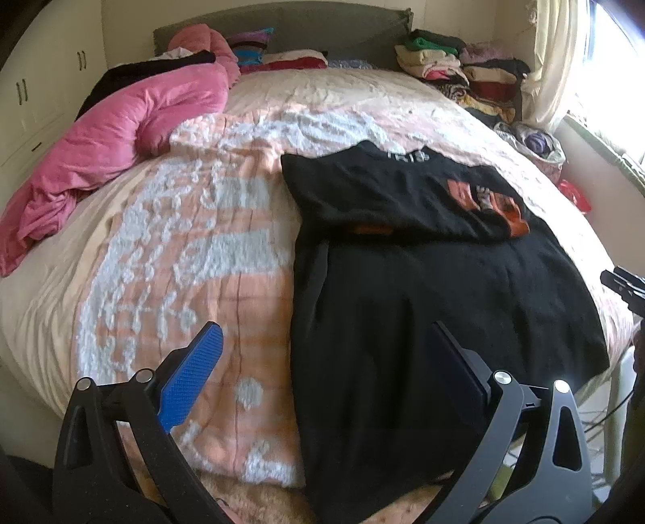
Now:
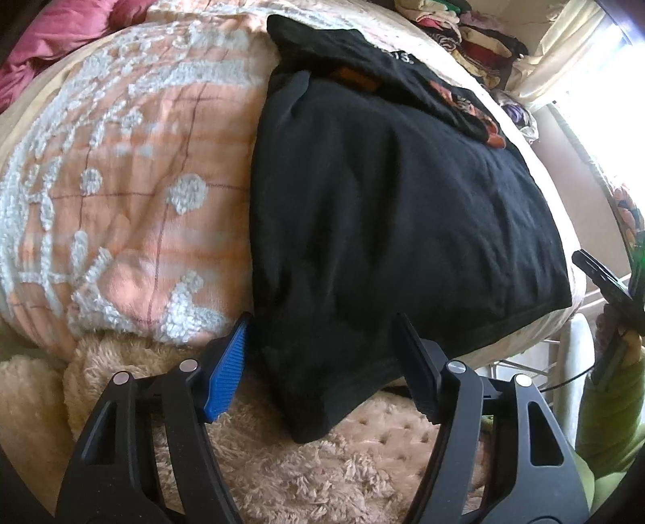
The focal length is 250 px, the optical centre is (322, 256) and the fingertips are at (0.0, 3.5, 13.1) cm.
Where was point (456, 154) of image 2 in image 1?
[473, 287]
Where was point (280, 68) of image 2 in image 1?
[302, 238]
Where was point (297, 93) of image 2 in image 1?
[318, 289]
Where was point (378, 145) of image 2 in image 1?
[393, 325]
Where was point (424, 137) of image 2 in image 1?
[439, 292]
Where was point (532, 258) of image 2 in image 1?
[559, 349]
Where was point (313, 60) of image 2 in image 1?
[329, 227]
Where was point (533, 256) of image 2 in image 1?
[561, 345]
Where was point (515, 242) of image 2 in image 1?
[537, 348]
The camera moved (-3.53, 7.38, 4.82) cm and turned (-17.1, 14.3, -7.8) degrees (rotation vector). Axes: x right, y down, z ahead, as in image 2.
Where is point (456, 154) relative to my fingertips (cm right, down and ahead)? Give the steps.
In image 1: (473, 287)
Lens distortion: too large to triangulate
Depth ~ 19.8 cm
Right of the camera ~ 12.8 cm
Down from the camera ~ -9.7 cm
Offset = (right, down, depth) - fingertips = (12.8, -9.7, 19.8) - (0.0, 3.5, 13.1) = (12.8, -13.2, 6.7) cm
Is that point where the fingertips would close? no
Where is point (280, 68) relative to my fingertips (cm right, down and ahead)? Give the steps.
In image 1: (302, 238)
Lens distortion: too large to triangulate
Depth ~ 17.3 cm
Right of the camera ~ -3.7 cm
Down from the camera ~ -16.8 cm
Offset = (right, down, depth) - fingertips = (-3.7, -16.8, 17.3) - (0.0, 3.5, 13.1) = (-3.7, -20.3, 4.2) cm
Is that point where the fingertips would close? no
